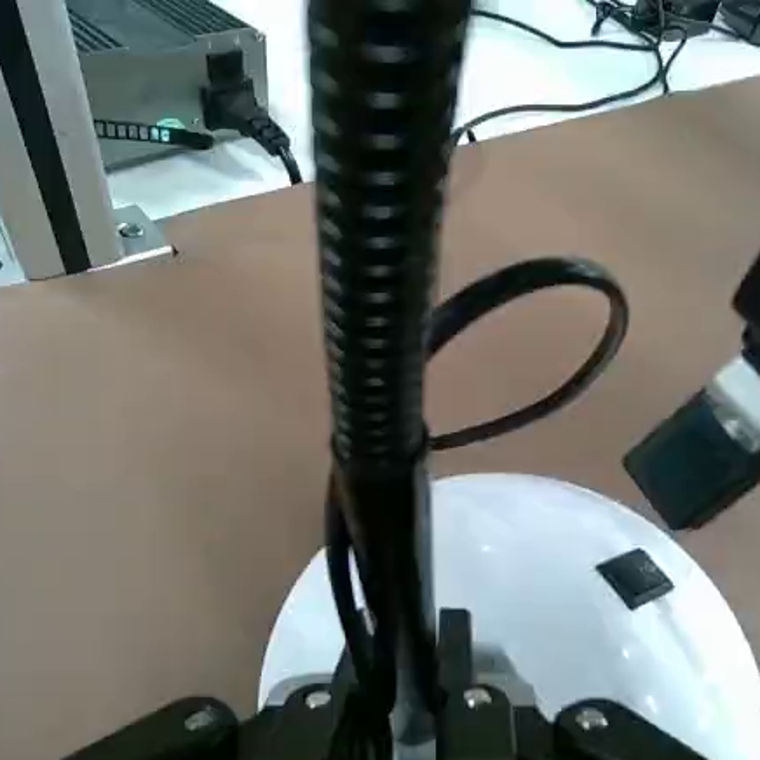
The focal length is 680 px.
What's the range from the camera to the black switch? Answer in millimetres.
204
The gripper must shift which way to line up with the black switch, left or right?
right
